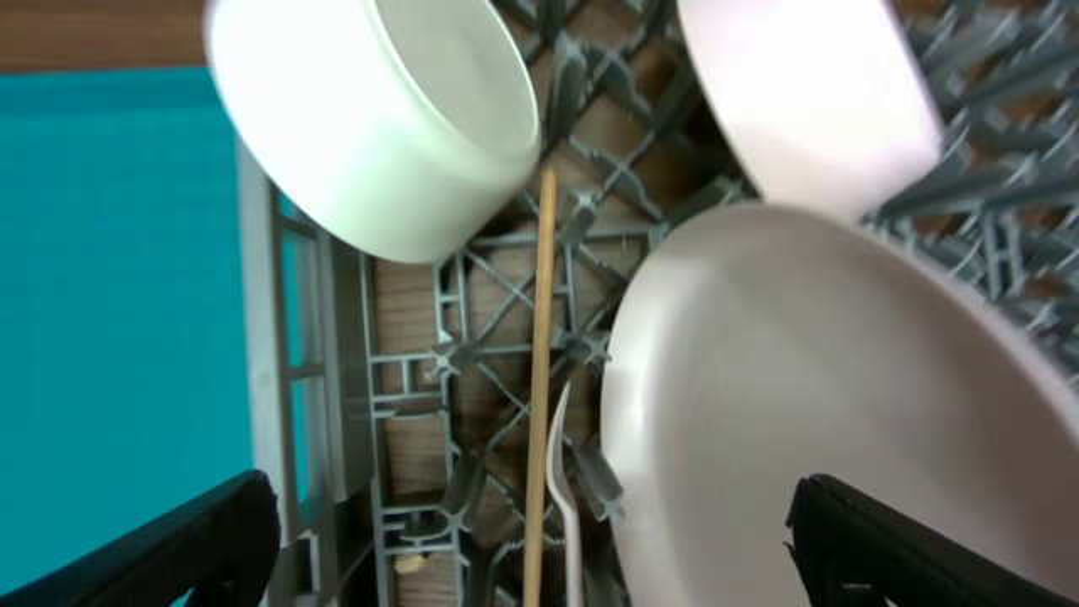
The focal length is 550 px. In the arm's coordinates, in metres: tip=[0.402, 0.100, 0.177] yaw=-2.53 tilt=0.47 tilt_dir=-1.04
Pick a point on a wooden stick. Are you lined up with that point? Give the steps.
Wooden stick: at (548, 188)
Spot straight below the gripper: (521, 388)
Error right in the image ≈ 0.011 m
Error up in the image ≈ 0.092 m
Image right, in the arm's axes = (cos(yaw), sin(yaw)) = (cos(-2.53), sin(-2.53)) = (-0.819, -0.574)
Image up, in the arm's axes = (-sin(yaw), cos(yaw)) = (0.574, -0.819)
Move = error right · image right + error up · image up = 0.011 · (-0.819, -0.574) + 0.092 · (0.574, -0.819) = (0.044, -0.082) m
New position = tip + move = (0.402, 0.100) + (0.044, -0.082) = (0.446, 0.018) m
Length of the move = √(0.044² + (-0.082)²) = 0.093 m
Lined up (within 0.02 m)? 0.093 ≥ 0.02, so no
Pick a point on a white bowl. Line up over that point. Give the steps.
White bowl: at (376, 86)
Spot straight below the gripper: (521, 388)
Error right in the image ≈ -0.041 m
Error up in the image ≈ 0.095 m
Image right, in the arm's axes = (cos(yaw), sin(yaw)) = (cos(-2.53), sin(-2.53)) = (-0.819, -0.574)
Image up, in the arm's axes = (-sin(yaw), cos(yaw)) = (0.574, -0.819)
Move = error right · image right + error up · image up = -0.041 · (-0.819, -0.574) + 0.095 · (0.574, -0.819) = (0.088, -0.054) m
New position = tip + move = (0.402, 0.100) + (0.088, -0.054) = (0.490, 0.046) m
Length of the move = √(0.088² + (-0.054)²) = 0.103 m
Lined up already (within 0.02 m)? 0.103 ≥ 0.02, so no
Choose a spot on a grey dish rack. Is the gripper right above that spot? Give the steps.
Grey dish rack: at (987, 218)
Spot straight below the gripper: (521, 388)
Error right in the image ≈ 0.230 m
Error up in the image ≈ 0.086 m
Image right, in the arm's axes = (cos(yaw), sin(yaw)) = (cos(-2.53), sin(-2.53)) = (-0.819, -0.574)
Image up, in the arm's axes = (-sin(yaw), cos(yaw)) = (0.574, -0.819)
Move = error right · image right + error up · image up = 0.230 · (-0.819, -0.574) + 0.086 · (0.574, -0.819) = (-0.139, -0.202) m
New position = tip + move = (0.402, 0.100) + (-0.139, -0.202) = (0.263, -0.102) m
Length of the move = √((-0.139)² + (-0.202)²) = 0.245 m
Lined up (within 0.02 m)? 0.245 ≥ 0.02, so no
